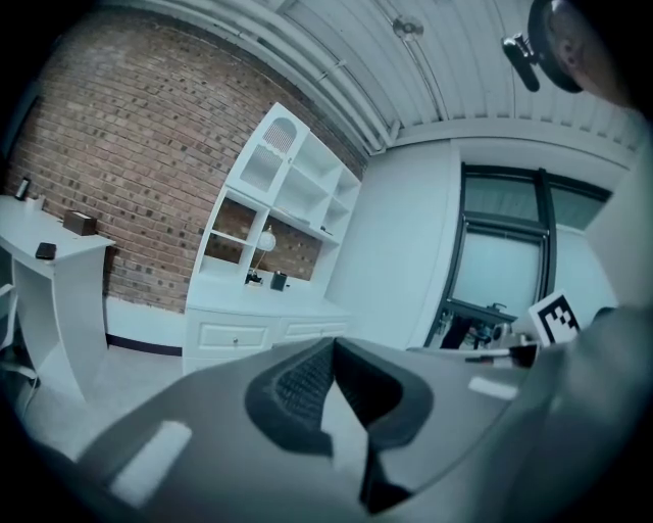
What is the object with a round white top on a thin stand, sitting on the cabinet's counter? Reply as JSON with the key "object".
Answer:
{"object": "lamp"}
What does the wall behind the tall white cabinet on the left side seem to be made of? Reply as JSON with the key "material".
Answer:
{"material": "brick"}
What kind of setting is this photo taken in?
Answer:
An indoor room with furniture
how far away is the point at column 469, row 278 from the camera in this shot
Give it in metres.
Answer:
1.117 m
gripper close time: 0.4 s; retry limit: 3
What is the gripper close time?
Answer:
0.4 s
Can you tell me which is farther away, the point at column 391, row 304 or the dark box seen at column 278, row 281?
Answer:
the point at column 391, row 304
